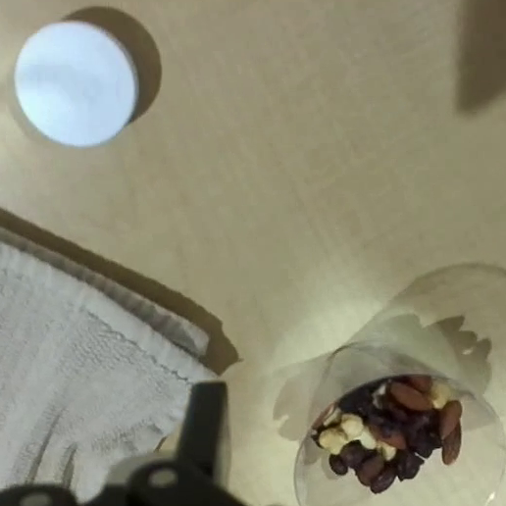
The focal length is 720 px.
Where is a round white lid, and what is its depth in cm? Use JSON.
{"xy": [75, 82], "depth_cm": 26.6}
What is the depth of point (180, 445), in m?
0.128
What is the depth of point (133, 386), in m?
0.314
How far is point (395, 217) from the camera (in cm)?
32.1
